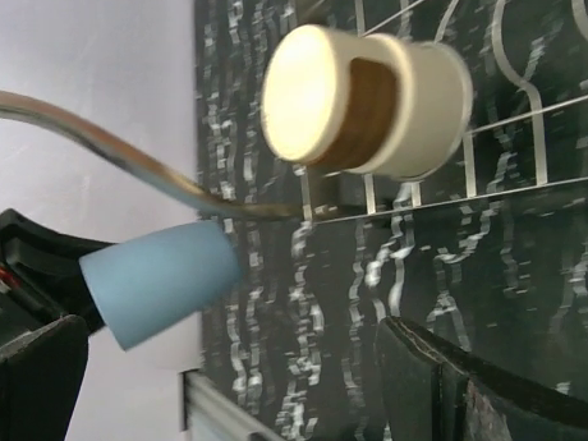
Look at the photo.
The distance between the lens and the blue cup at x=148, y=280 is 35 centimeters.
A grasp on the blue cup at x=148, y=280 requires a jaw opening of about 6 centimeters.
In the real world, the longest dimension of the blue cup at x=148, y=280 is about 10 centimeters.
